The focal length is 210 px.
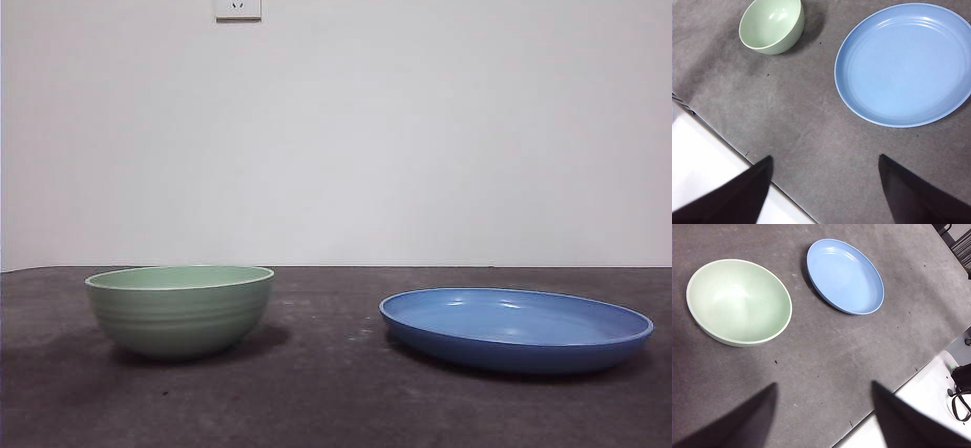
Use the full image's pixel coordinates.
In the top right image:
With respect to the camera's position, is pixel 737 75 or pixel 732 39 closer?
pixel 737 75

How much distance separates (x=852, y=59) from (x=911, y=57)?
0.09 metres

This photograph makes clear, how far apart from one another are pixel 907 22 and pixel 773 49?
23.7cm

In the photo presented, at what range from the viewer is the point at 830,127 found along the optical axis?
34.2 cm

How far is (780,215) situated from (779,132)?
0.13 metres

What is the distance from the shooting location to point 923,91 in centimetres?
30.6

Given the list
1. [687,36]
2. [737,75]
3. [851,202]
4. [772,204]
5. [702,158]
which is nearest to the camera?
[851,202]

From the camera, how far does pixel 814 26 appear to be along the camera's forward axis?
42.3cm

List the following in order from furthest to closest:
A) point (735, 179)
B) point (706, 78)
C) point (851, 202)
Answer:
point (706, 78) → point (851, 202) → point (735, 179)

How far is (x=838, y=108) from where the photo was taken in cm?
34.7

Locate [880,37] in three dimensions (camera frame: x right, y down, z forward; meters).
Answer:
(0.093, -0.125, 0.354)

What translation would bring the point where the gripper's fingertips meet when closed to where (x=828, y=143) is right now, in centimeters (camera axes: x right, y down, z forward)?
(0.4, 2.2, 21.2)

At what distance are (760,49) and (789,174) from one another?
0.23 m

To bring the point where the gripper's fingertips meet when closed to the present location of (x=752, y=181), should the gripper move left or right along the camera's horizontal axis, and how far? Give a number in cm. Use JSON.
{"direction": "left", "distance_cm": 3.3}

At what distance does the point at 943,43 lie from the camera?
1.039 feet

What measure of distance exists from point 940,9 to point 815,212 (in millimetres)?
349

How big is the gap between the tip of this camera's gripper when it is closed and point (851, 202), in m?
0.20

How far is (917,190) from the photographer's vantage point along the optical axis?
82mm

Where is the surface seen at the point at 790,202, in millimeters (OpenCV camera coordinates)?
(-54, 140, 325)

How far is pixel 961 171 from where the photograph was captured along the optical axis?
0.26 m

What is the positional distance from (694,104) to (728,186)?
47.1 centimetres

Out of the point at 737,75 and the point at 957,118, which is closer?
the point at 957,118

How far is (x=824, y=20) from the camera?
0.42 m

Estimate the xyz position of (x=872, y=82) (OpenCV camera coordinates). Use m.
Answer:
(0.075, -0.047, 0.339)

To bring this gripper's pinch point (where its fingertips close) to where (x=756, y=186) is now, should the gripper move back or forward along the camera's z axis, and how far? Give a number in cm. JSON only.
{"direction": "back", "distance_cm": 2.5}

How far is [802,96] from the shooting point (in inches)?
15.02

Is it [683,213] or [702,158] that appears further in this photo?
[702,158]
